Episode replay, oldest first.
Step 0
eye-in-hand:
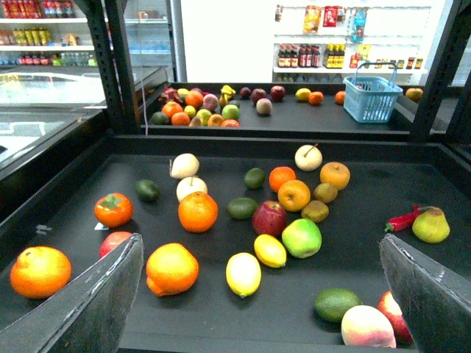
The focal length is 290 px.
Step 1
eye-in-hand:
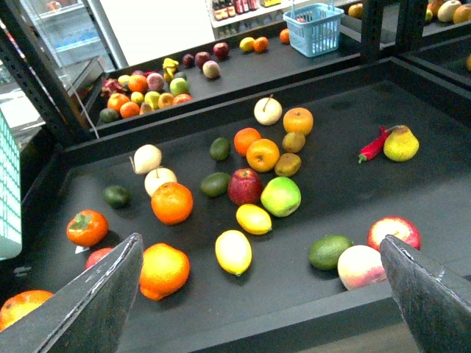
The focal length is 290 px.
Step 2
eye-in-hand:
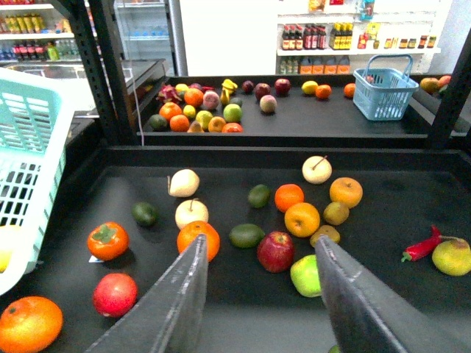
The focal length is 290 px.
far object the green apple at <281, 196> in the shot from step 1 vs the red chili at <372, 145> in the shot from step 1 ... The red chili
